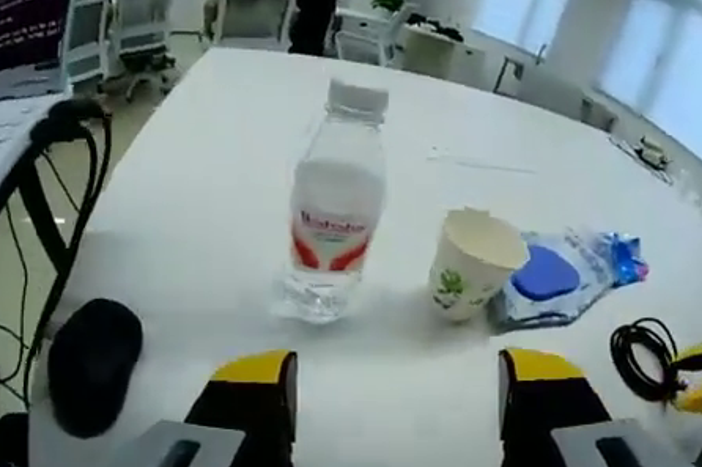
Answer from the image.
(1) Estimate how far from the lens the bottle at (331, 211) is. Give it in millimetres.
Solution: That's 173 mm.
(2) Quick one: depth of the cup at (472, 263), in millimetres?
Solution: 231 mm.
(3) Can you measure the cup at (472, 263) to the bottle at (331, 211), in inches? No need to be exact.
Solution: I'd say 4 in.
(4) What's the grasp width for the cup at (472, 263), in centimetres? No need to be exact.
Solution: Looks like 8 cm.
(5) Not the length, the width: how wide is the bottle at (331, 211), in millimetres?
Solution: I'd put it at 52 mm.
